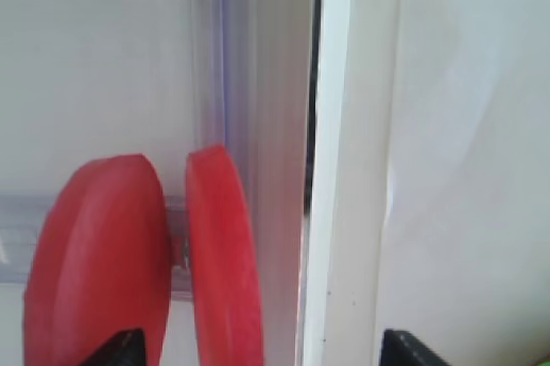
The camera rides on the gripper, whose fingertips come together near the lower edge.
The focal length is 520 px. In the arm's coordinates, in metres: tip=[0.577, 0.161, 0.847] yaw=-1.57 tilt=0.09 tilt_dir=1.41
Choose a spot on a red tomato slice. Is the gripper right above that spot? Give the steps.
Red tomato slice: pixel (228, 317)
Where the gripper would land: (263, 351)
Error right in the image ≈ -0.006 m
Error up in the image ≈ 0.018 m
Image right, in the arm's axes = (cos(yaw), sin(yaw)) = (cos(-1.57), sin(-1.57)) = (0.001, -1.000)
Image up, in the arm's axes = (-sin(yaw), cos(yaw)) = (1.000, 0.001)
Move = error right * image right + error up * image up = -0.006 * (0.001, -1.000) + 0.018 * (1.000, 0.001) = (0.018, 0.006) m
Target = tip + move = (0.577, 0.161) + (0.018, 0.006) = (0.595, 0.167) m
Length of the move = sqrt(0.018^2 + 0.006^2) = 0.019 m
Lined up (within 0.02 m)? 0.019 < 0.02, so yes
